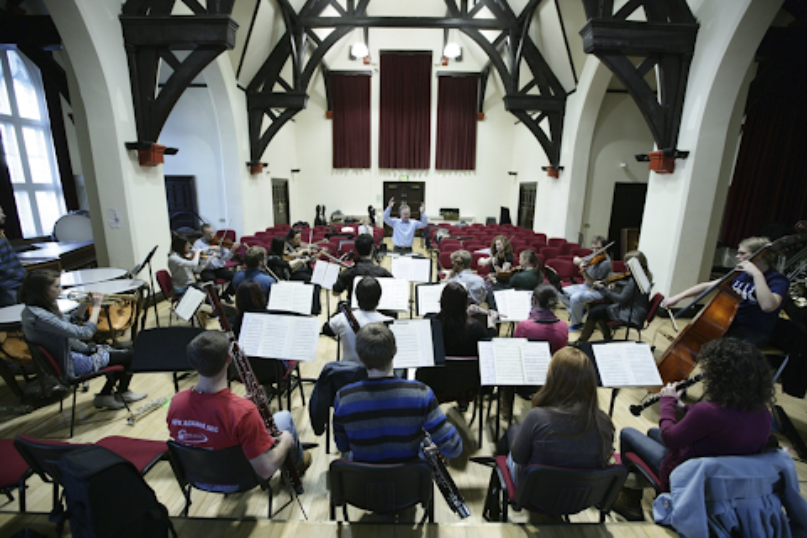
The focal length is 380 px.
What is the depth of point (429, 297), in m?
3.566
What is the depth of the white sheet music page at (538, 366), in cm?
240.4
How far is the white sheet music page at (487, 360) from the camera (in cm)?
239.1
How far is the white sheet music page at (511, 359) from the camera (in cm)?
239.8
